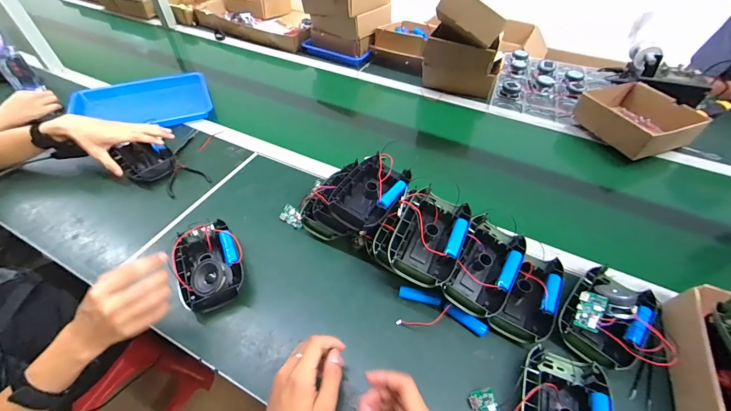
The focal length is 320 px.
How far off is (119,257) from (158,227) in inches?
3.18

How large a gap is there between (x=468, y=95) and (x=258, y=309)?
32.65 inches

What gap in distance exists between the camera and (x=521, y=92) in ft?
3.057

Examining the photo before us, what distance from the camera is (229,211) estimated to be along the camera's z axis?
63.1 centimetres

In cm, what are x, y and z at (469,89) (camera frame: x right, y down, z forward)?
(31.2, -34.6, 95.5)

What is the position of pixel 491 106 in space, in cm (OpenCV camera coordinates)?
(35.0, -27.5, 88.9)

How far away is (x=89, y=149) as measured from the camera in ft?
2.057

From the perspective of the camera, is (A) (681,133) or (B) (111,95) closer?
(A) (681,133)

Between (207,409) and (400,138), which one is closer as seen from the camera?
(400,138)

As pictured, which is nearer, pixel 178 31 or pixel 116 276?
pixel 116 276

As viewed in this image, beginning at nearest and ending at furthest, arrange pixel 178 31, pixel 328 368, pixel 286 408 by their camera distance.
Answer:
pixel 286 408
pixel 328 368
pixel 178 31

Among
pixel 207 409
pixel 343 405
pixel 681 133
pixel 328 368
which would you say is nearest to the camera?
pixel 328 368

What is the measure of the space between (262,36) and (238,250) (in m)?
0.936

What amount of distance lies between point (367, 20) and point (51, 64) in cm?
101.2

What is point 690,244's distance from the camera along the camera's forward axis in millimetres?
669

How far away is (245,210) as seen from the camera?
0.630 meters

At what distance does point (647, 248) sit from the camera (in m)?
0.743

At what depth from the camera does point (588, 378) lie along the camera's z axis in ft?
1.376

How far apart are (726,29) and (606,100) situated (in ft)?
2.122

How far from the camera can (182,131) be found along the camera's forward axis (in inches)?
31.70

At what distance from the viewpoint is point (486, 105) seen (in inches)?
35.12

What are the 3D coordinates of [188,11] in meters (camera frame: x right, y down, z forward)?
(-0.694, -0.760, 1.251)

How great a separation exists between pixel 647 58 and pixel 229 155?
3.738ft
